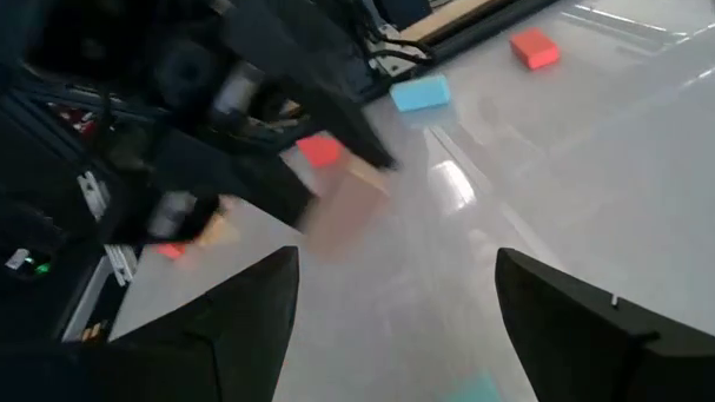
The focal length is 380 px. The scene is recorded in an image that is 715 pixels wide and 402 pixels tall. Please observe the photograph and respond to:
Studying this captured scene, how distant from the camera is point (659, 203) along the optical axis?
0.235m

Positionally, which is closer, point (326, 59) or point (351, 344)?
point (326, 59)

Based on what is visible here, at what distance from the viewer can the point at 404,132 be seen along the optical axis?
1.390 feet

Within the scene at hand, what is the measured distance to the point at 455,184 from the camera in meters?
0.331

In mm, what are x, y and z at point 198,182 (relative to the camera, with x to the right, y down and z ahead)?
(-68, -8, 164)

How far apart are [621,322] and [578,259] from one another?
195mm

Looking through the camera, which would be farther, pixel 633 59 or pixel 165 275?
pixel 165 275

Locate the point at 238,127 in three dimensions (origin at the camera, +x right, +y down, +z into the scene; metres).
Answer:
(-0.055, -0.034, 0.178)

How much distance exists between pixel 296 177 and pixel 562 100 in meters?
0.287

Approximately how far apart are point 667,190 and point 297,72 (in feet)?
0.794

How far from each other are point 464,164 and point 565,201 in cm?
9.7

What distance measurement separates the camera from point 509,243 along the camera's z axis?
0.265m

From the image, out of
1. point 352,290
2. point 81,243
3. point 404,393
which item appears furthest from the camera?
point 81,243

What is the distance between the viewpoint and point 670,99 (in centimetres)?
28.5

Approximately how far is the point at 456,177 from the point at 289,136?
0.256m

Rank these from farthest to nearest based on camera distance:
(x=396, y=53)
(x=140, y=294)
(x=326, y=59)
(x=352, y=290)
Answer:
(x=396, y=53), (x=140, y=294), (x=352, y=290), (x=326, y=59)

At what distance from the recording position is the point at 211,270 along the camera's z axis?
0.409 metres

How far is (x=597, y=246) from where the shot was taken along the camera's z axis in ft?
0.768

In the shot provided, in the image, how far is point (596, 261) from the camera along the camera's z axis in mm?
229

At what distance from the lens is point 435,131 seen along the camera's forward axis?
1.302ft

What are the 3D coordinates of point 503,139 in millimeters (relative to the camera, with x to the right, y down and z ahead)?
(131, -55, 341)

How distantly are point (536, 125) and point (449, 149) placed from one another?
79 millimetres
